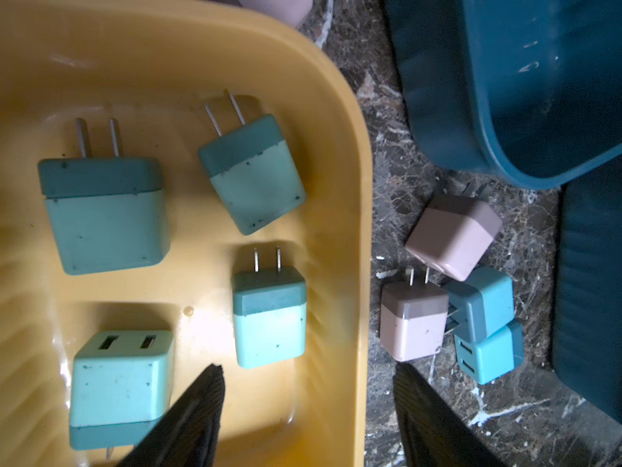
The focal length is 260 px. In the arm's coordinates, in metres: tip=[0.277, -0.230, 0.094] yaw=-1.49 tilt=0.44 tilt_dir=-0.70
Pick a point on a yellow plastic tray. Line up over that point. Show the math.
Yellow plastic tray: pixel (40, 64)
Where the gripper would land: (277, 312)
Gap right in the image ≈ -0.087 m
Gap up in the image ≈ 0.106 m
Image right, in the arm's axes = (cos(yaw), sin(yaw)) = (cos(-1.49), sin(-1.49)) = (0.081, -0.997)
Image up, in the arm's axes = (-sin(yaw), cos(yaw)) = (0.997, 0.081)
Move = gap right × image right + gap up × image up = -0.087 × (0.081, -0.997) + 0.106 × (0.997, 0.081) = (0.099, 0.095) m
New position = tip + move = (0.277, -0.230) + (0.099, 0.095) = (0.376, -0.135) m
Length of the move = √(0.099² + 0.095²) = 0.137 m
Lined up before moving (within 0.02 m)? 0.137 ≥ 0.02, so no
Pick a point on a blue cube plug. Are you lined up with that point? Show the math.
Blue cube plug: pixel (123, 364)
Where the gripper would land: (277, 312)
Gap right in the image ≈ -0.074 m
Gap up in the image ≈ -0.014 m
Image right, in the arm's axes = (cos(yaw), sin(yaw)) = (cos(-1.49), sin(-1.49)) = (0.081, -0.997)
Image up, in the arm's axes = (-sin(yaw), cos(yaw)) = (0.997, 0.081)
Move = gap right × image right + gap up × image up = -0.074 × (0.081, -0.997) + (-0.014) × (0.997, 0.081) = (-0.020, 0.073) m
New position = tip + move = (0.277, -0.230) + (-0.020, 0.073) = (0.257, -0.157) m
Length of the move = √((-0.020)² + 0.073²) = 0.076 m
Lined up (within 0.02 m)? 0.076 ≥ 0.02, so no
